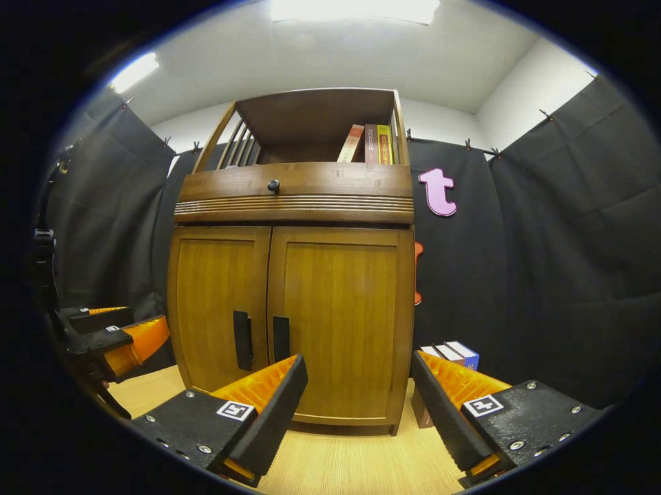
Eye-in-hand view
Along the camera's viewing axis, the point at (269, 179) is 44.3 cm out.
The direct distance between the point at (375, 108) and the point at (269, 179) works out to 46.4 cm.
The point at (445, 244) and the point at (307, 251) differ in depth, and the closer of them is the point at (307, 251).
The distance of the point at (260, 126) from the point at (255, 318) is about 77.5 cm.
